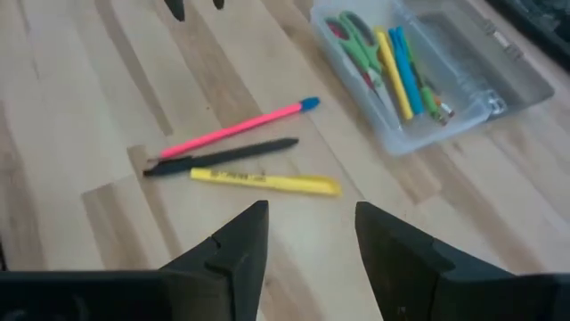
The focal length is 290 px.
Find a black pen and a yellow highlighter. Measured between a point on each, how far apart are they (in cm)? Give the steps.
Black pen: pixel (169, 166), depth ≈ 25.1 cm
Yellow highlighter: pixel (323, 185), depth ≈ 26.8 cm
Offset in the image plane ≈ 13.7 cm
Depth offset = 26.8 − 25.1 = 1.7 cm
Total distance = √(offset in the image plane² + depth offset²) = √(13.7² + 1.7²) = 13.8 cm
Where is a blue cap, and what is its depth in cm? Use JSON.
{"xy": [309, 102], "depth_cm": 31.4}
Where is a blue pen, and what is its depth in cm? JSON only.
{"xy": [396, 32], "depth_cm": 36.9}
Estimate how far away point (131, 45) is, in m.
0.314
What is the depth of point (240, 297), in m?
0.067
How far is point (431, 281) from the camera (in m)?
0.060
